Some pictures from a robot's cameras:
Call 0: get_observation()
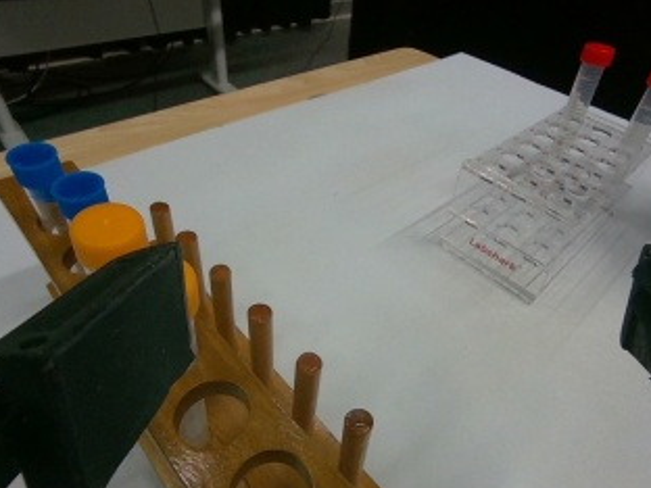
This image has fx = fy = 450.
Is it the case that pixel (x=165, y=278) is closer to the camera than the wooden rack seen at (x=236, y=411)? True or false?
True

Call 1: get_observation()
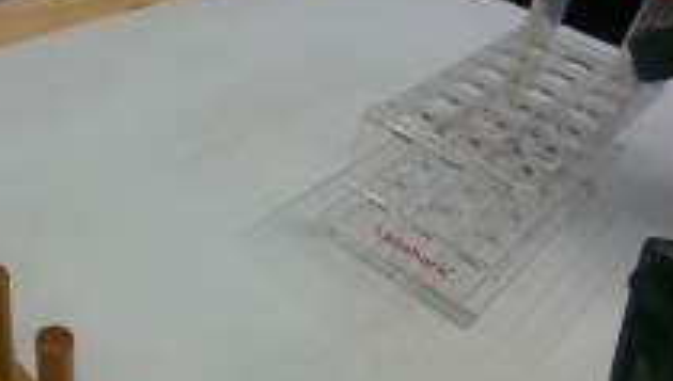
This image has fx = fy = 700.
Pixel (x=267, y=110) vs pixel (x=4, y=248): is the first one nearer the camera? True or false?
False

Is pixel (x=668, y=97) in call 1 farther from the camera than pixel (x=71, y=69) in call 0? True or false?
False

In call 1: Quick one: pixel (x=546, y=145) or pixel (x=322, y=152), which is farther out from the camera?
Pixel (x=322, y=152)

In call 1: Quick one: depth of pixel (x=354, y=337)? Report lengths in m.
0.30 meters

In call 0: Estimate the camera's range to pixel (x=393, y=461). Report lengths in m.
0.22 meters

